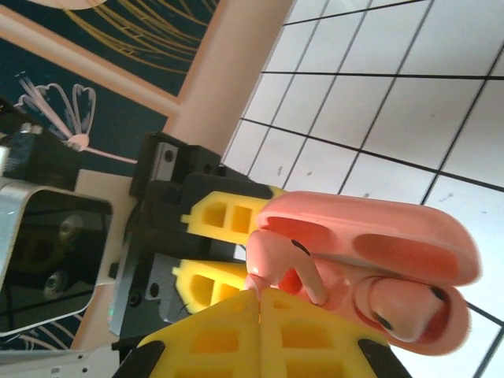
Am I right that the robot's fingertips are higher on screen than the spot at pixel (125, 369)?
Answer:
Yes.
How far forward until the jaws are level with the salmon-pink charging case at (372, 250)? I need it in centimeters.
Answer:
About 1.1 cm along the axis.
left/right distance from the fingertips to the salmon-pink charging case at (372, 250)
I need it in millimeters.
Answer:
Close to 36 mm right.
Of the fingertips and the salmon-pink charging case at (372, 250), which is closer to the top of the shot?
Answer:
The salmon-pink charging case at (372, 250) is nearer the top of the shot than the fingertips.
